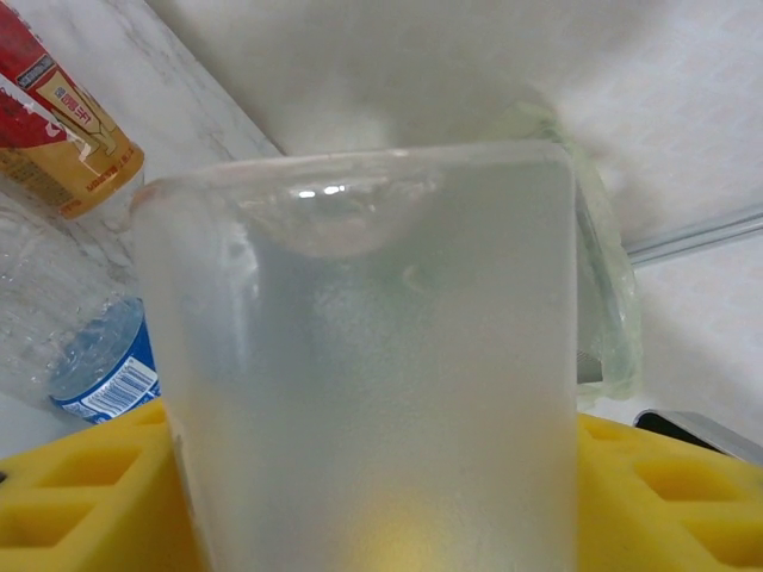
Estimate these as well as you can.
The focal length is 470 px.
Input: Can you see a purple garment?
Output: no
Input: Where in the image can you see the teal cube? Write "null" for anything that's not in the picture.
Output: null
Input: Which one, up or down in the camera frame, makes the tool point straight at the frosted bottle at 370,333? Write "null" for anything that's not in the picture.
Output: Nudge it up.
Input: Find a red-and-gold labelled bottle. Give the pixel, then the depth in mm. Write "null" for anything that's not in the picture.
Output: 60,118, 223 mm
